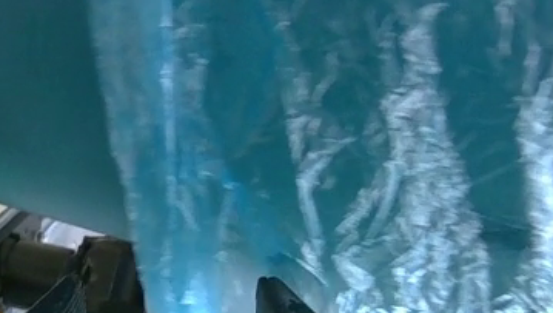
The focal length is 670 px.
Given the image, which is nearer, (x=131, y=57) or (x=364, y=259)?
(x=131, y=57)

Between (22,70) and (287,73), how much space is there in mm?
56

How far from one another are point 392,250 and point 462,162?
0.076 ft

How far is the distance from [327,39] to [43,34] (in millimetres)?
56

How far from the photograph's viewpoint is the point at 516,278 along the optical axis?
0.479 ft

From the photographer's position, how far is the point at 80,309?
0.127 metres

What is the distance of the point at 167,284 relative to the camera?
0.465 feet

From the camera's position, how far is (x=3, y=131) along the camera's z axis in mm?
146

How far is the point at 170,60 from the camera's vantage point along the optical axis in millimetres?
124

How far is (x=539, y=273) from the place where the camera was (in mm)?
145

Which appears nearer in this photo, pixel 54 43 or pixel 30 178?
pixel 54 43

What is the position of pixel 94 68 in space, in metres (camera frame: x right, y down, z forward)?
(-0.037, -0.018, 0.132)

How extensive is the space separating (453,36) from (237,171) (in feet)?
0.153

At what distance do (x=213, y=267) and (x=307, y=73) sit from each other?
1.84 inches

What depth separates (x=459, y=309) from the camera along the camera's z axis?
0.151 m

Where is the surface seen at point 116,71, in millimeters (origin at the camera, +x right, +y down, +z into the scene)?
(-30, -16, 123)

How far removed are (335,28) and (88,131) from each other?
0.185 feet

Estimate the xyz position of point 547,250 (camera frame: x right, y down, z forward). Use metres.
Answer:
(0.053, 0.019, 0.141)

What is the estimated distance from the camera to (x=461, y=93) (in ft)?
0.425

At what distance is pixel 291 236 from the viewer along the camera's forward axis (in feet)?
0.469
